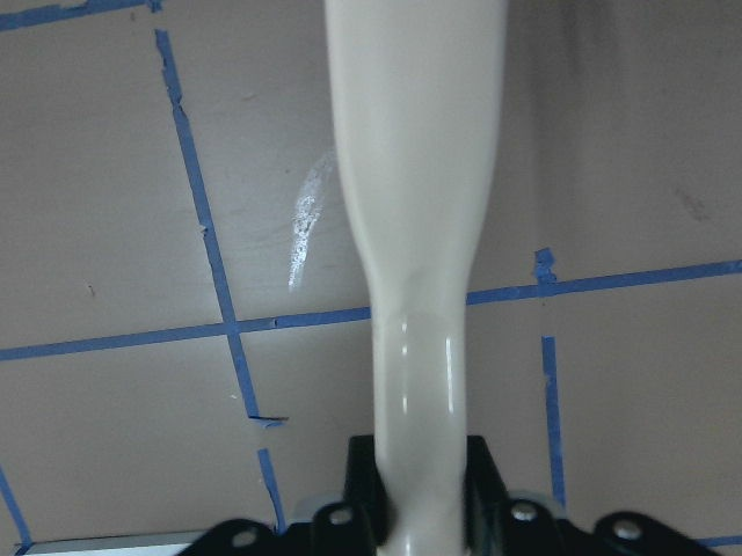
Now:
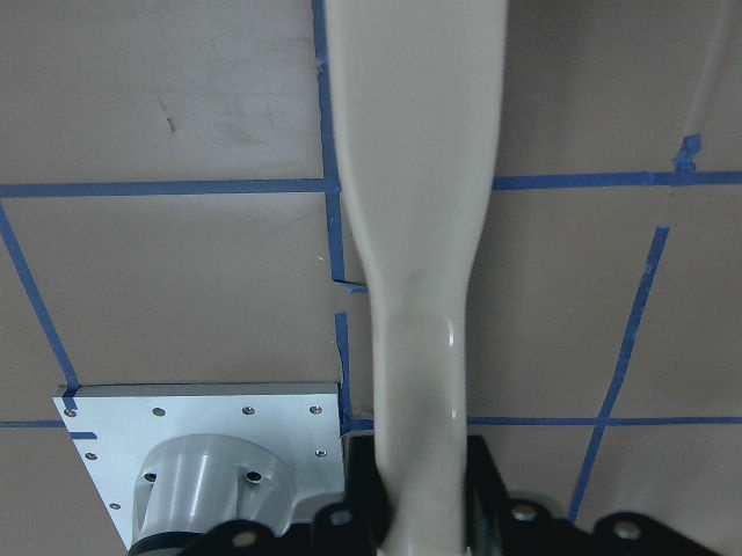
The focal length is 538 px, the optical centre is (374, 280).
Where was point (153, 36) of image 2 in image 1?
[72, 223]
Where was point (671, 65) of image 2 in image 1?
[501, 193]
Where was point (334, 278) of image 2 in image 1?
[250, 415]
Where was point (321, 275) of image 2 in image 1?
[237, 413]
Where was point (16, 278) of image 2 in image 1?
out of view
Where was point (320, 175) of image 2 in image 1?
[220, 320]
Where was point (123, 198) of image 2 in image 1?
[58, 357]
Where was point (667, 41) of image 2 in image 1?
hidden
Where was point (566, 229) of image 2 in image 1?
hidden
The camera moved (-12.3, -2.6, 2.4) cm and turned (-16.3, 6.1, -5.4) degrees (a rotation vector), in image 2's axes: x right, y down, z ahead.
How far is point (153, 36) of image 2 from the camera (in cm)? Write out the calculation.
Same point in image 1: (72, 223)
Lens distortion: small
Corrected for the turn = (72, 223) rotated by (16.3, -6.1, 5.4) degrees = (-24, 11)
Shift in x = -24 - 153 = -177 px
Pixels from centre = -24 - 374 = -398 px
Depth = (focal length × move right - pixels from centre × move ahead) / shift = (538 × (-12.3) - (-398) × 2.4) / (-177) = (-6617.4 - (-955.2)) / (-177) = -5662.2 / (-177) = 32.0 cm
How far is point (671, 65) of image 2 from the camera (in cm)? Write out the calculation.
Same point in image 1: (501, 193)
Lens distortion: small
Corrected for the turn = (501, 193) rotated by (16.3, -6.1, 5.4) degrees = (466, 39)
Shift in x = 466 - 671 = -205 px
Pixels from centre = 466 - 374 = 92 px
Depth = (focal length × move right - pixels from centre × move ahead) / shift = (538 × (-12.3) - 92 × 2.4) / (-205) = (-6617.4 - 220.8) / (-205) = -6838.2 / (-205) = 33.4 cm
